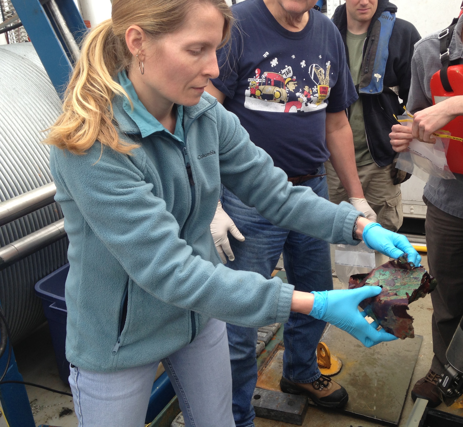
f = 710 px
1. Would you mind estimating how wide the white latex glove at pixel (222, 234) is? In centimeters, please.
8.0 centimeters
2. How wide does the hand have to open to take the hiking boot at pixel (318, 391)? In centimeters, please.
It's about 9.5 centimeters across.
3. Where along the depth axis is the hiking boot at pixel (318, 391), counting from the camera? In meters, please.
Close to 2.357 meters.
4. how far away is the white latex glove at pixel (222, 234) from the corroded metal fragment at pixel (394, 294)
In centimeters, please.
It's about 58.2 centimeters.
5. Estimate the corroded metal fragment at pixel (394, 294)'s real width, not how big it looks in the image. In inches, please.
My estimate is 7.3 inches.
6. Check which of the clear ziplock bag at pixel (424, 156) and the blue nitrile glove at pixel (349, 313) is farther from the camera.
The clear ziplock bag is more distant.
